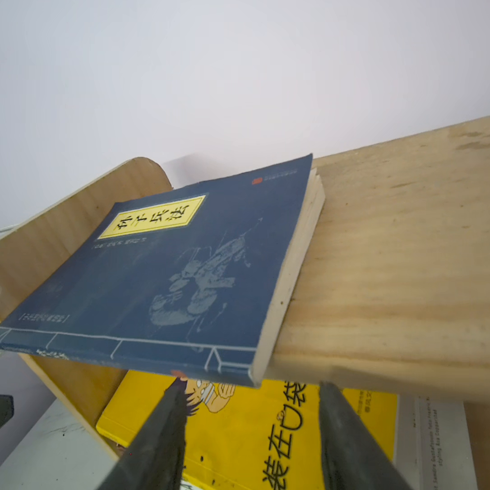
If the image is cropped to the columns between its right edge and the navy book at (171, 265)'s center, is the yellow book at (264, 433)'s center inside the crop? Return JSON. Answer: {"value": "yes"}
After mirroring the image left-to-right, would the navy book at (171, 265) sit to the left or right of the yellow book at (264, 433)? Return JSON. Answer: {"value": "right"}
